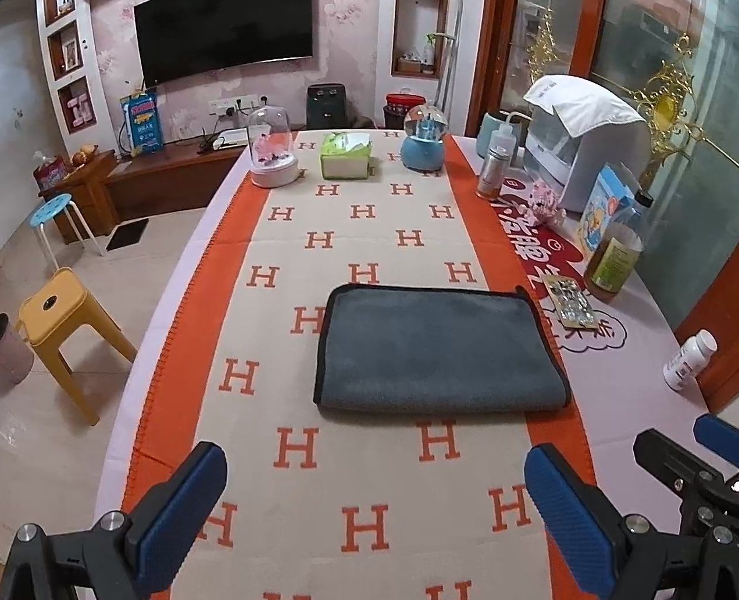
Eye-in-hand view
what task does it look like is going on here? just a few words probably folding a cloth
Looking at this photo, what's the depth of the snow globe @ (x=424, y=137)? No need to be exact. Approx. 740 mm
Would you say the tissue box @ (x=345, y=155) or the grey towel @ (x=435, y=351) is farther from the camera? The tissue box
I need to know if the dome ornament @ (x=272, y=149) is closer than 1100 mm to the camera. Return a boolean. True
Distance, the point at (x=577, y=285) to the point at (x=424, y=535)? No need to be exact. Approx. 465 mm
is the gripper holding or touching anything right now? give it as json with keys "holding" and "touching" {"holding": null, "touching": null}
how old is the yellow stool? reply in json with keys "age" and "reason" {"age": null, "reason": "can't tell a stool's age from a photo"}
